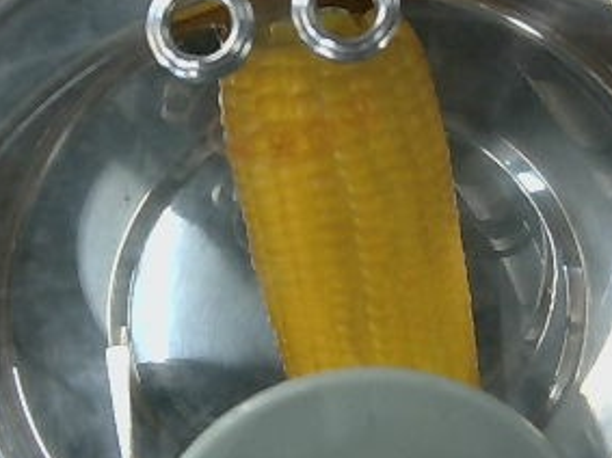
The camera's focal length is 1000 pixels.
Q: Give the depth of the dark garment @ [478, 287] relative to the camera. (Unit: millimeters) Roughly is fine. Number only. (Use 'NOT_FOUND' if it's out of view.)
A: NOT_FOUND
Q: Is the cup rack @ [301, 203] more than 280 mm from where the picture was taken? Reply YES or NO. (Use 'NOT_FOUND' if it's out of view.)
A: NOT_FOUND
